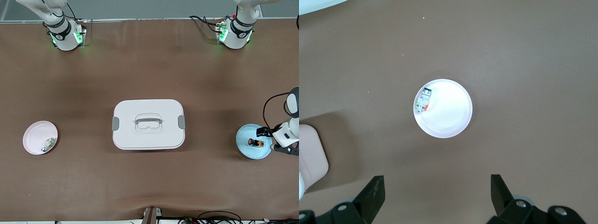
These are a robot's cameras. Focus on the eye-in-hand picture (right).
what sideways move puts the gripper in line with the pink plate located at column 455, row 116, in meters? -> 0.034 m to the right
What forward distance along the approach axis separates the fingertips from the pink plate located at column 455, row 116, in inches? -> 16.1 in
